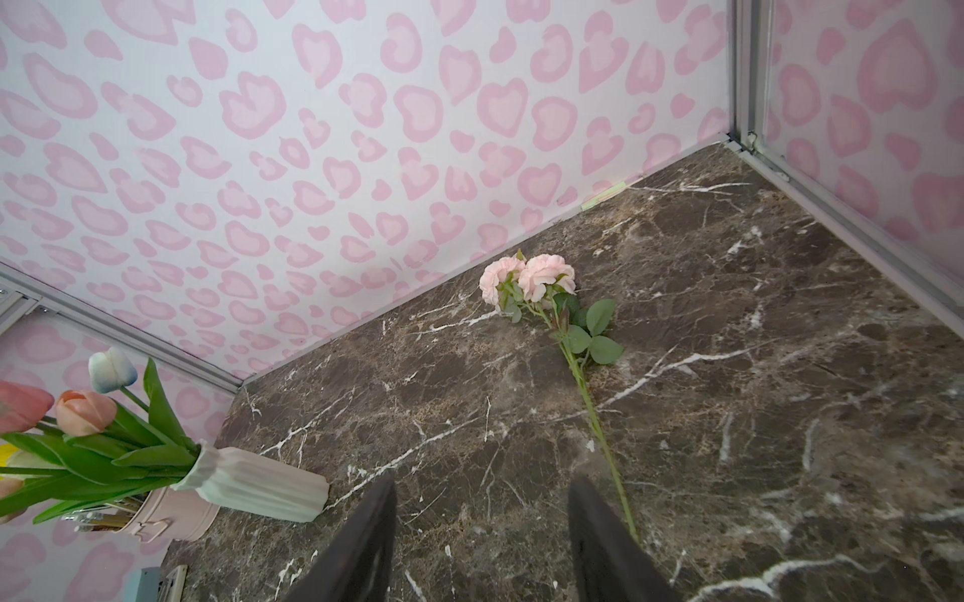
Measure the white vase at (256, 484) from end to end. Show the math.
Actual size ≈ 17.8 cm
Edge pixels: (193, 466), (324, 505)
Apparent size = √((324 − 193)² + (505 − 466)²) = 137 px
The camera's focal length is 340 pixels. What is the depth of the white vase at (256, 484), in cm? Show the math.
Distance from the camera = focal length × actual size ÷ apparent size = 340 × 17.8 ÷ 137 = 44.2 cm
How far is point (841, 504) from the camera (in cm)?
24.5
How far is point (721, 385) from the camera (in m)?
0.323
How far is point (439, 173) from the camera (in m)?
0.544
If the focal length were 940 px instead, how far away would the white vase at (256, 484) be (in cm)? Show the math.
Distance from the camera = focal length × actual size ÷ apparent size = 940 × 17.8 ÷ 137 = 122.1 cm
